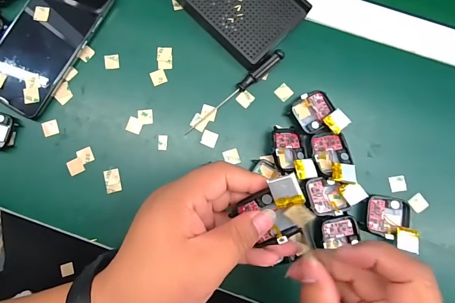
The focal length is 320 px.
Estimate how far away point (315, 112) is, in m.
0.326
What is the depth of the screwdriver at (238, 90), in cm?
33.6
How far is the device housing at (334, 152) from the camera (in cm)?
32.3
